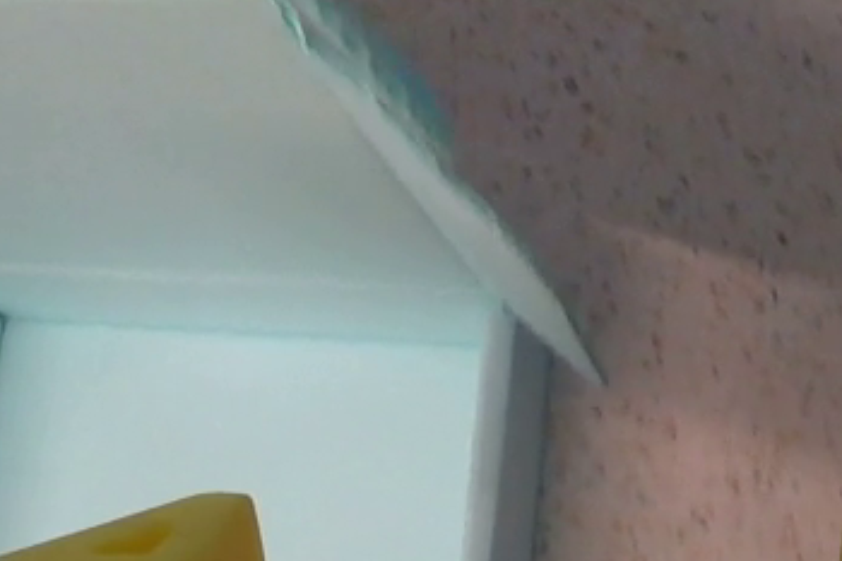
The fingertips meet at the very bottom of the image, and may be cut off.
How far should you strafe to line up with the box located at x=191, y=246 (m)? Roughly is fine. Reply in plain English.
0.07 m left.
What is the projected distance from the fingertips to the box located at x=191, y=246 along the approach direction (m)? Roughly is fine. Reply in plain English.
0.08 m along the approach axis.
